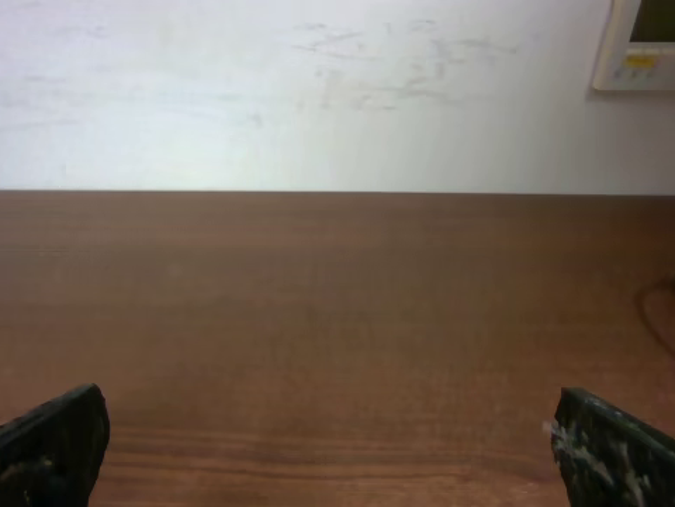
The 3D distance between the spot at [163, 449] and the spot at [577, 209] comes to 55.0 centimetres.
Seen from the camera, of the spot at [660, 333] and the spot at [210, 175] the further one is the spot at [210, 175].
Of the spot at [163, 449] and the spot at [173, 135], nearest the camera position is the spot at [163, 449].
